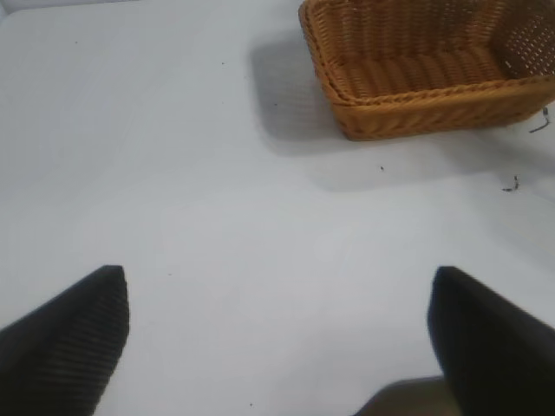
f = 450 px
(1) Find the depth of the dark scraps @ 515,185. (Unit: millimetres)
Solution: Depth: 416 millimetres.
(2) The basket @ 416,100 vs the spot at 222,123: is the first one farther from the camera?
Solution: No.
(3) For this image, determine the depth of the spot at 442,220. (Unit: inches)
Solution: Its depth is about 15.4 inches.
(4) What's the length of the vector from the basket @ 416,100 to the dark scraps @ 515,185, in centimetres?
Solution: Straight line: 13.0 centimetres.
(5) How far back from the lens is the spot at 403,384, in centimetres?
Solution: Around 31.0 centimetres.
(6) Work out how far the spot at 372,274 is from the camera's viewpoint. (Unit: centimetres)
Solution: Estimated at 36.1 centimetres.
